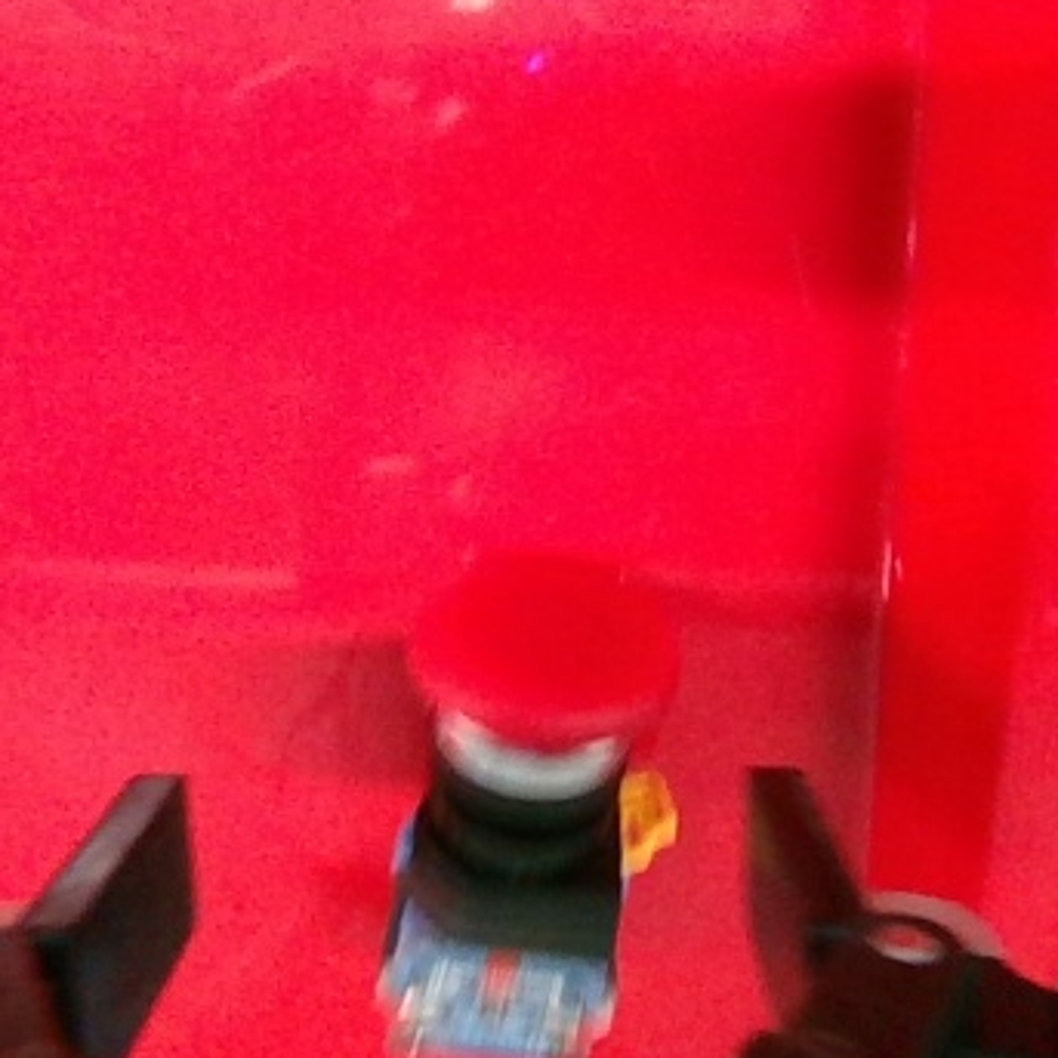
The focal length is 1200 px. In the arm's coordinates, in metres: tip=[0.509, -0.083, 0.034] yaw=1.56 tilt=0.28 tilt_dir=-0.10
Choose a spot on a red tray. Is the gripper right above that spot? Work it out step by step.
Red tray: at (205, 155)
Where the gripper would land: (477, 813)
Gap right in the picture ≈ -0.036 m
Gap up in the picture ≈ 0.092 m
Picture right, in the arm's axes = (cos(yaw), sin(yaw)) = (cos(1.56), sin(1.56)) = (0.011, 1.000)
Picture up, in the arm's axes = (-sin(yaw), cos(yaw)) = (-1.000, 0.011)
Move = gap right × picture right + gap up × picture up = -0.036 × (0.011, 1.000) + 0.092 × (-1.000, 0.011) = (-0.092, -0.035) m
Goal = tip + move = (0.509, -0.083) + (-0.092, -0.035) = (0.417, -0.118) m
Length of the move = √((-0.092)² + (-0.035)²) = 0.098 m
Lined up (within 0.02 m)? 0.098 ≥ 0.02, so no
